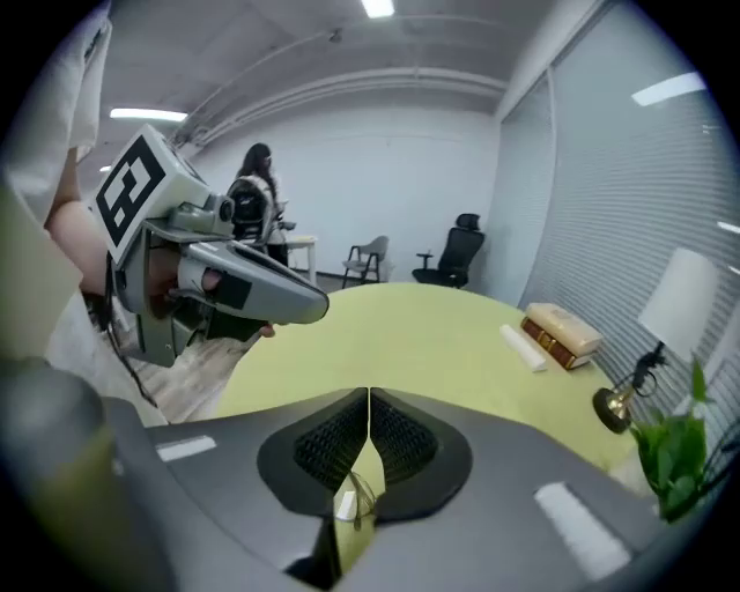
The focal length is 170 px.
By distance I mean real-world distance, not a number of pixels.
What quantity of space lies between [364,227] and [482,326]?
223.6 cm

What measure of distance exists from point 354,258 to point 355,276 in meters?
0.315

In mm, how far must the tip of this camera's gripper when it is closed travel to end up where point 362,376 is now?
214

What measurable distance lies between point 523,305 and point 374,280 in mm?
1914

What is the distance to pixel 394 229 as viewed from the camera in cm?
226.8

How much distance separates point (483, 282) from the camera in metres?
1.734

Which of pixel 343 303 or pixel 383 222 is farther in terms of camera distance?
pixel 383 222

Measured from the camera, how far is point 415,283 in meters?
0.757

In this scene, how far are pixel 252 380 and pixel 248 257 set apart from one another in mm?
251

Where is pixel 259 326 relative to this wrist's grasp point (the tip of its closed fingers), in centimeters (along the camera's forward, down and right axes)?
(2.3, -2.9, -8.5)

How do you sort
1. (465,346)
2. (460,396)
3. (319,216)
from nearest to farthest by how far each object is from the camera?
(460,396) → (465,346) → (319,216)

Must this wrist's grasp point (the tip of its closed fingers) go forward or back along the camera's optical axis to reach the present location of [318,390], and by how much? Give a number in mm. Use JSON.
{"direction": "forward", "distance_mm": 159}

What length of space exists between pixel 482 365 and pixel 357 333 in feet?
0.972

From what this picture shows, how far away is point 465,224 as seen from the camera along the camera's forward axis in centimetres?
180.9

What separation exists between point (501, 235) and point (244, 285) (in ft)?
6.597

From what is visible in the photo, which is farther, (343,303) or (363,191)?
(363,191)

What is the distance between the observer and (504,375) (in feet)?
0.993

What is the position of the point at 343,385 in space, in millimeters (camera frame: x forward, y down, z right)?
(278, 149, -45)

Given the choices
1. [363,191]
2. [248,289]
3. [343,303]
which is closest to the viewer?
[248,289]

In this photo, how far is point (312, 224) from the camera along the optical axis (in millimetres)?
2582

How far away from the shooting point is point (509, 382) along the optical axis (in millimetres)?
285

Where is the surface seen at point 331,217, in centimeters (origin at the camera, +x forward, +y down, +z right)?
(245.9, -121.5, -59.2)

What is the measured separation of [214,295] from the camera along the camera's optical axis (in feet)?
0.258

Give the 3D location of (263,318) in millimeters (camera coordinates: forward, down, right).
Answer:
(100, 13, -68)

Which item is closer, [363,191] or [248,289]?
[248,289]

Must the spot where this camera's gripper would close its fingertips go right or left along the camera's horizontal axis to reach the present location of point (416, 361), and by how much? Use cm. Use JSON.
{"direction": "right", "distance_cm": 10.3}

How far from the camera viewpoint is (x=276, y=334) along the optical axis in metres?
0.382
